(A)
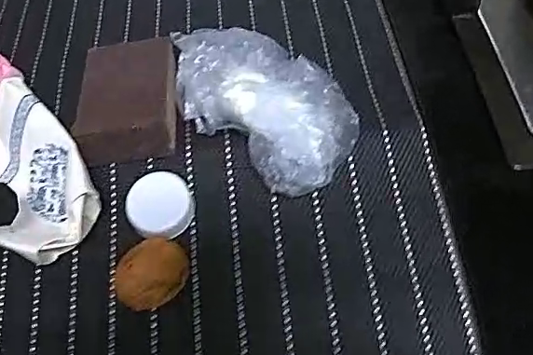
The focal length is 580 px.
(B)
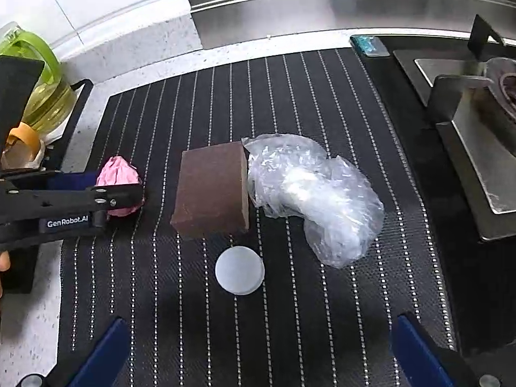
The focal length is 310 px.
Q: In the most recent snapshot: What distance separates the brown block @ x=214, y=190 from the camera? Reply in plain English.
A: Approximately 212 millimetres.
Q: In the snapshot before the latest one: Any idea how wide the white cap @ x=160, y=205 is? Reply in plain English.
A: Probably around 34 millimetres.
